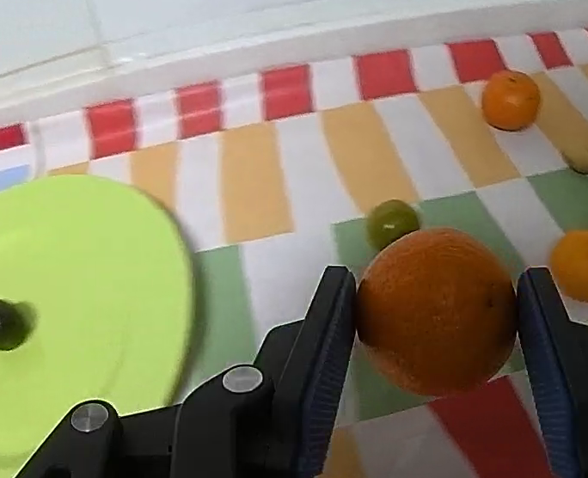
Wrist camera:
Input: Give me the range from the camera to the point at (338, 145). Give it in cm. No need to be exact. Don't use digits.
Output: Thirty-four centimetres.
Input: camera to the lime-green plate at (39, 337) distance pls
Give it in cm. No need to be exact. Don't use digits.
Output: Twenty-six centimetres.
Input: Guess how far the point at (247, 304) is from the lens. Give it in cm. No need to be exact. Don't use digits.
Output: Twenty-six centimetres.
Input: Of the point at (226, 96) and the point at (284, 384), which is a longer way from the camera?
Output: The point at (226, 96).
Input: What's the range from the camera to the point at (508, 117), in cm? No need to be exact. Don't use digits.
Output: Thirty-one centimetres.
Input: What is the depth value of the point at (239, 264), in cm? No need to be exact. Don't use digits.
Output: Twenty-eight centimetres.
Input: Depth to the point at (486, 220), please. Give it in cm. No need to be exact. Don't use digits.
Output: Twenty-seven centimetres.
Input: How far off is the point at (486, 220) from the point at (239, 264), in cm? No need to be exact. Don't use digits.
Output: Fourteen centimetres.
